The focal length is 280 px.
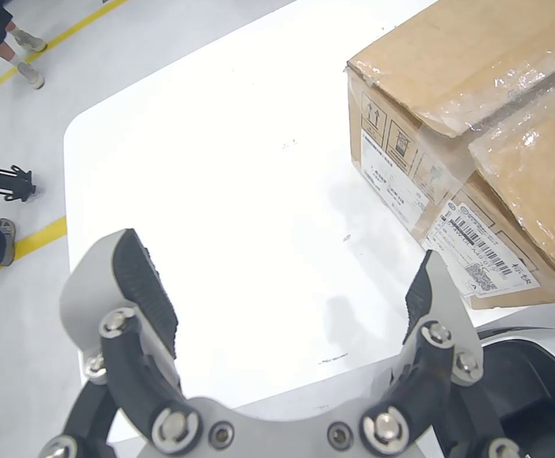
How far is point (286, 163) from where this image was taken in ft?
1.342

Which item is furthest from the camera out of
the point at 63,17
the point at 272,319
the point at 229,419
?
the point at 63,17

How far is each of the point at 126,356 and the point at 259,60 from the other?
1.697ft

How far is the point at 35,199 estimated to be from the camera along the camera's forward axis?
1.408 metres

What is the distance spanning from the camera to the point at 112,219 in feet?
1.508

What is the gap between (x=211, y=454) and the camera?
2.16 inches

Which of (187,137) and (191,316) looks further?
(187,137)

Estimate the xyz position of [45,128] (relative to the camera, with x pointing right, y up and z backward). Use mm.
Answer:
(-1299, 561, -1529)

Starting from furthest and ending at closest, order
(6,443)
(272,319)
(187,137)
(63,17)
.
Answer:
(63,17), (6,443), (187,137), (272,319)

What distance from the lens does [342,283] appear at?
341mm

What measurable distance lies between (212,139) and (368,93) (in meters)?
0.295

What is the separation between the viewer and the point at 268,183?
1.335ft

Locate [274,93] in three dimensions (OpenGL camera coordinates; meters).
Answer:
(-0.005, 0.218, -0.450)

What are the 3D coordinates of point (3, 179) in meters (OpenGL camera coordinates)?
(-1.296, 0.233, -1.274)

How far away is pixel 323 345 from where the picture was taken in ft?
1.069

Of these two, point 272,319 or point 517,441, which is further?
point 517,441

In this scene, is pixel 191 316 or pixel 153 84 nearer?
pixel 191 316

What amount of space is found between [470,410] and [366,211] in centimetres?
30.3

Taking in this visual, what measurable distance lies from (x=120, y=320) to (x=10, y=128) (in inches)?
89.98

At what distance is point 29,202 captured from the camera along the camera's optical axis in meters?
1.416

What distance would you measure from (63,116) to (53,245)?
74.0 cm

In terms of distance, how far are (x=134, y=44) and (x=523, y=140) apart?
1.914 meters

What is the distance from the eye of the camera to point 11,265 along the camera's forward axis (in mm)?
1340
